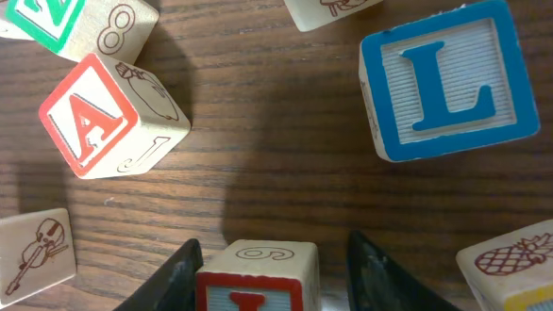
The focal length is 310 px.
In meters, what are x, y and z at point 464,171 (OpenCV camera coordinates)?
(0.056, 0.005, 0.093)

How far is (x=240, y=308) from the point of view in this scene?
76mm

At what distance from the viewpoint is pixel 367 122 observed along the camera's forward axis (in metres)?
0.10

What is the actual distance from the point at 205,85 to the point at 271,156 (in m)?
0.04

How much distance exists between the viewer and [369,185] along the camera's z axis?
99 millimetres

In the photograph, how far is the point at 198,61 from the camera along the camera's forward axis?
114 millimetres

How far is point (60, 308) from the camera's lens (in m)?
0.13

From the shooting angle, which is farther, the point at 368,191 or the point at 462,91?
the point at 368,191

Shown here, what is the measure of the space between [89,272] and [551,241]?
15.8cm

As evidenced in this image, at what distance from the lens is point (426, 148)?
6.8cm

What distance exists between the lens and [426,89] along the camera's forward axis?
68 mm

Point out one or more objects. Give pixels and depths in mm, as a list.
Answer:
- red-framed cube (255,286): 76 mm

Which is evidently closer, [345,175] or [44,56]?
[345,175]

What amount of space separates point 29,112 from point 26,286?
76 millimetres

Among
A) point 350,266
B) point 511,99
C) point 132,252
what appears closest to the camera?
point 511,99

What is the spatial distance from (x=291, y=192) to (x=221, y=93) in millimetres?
44

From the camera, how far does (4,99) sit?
14.0cm

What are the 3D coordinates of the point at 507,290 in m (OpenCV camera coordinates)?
(0.049, 0.029, 0.066)
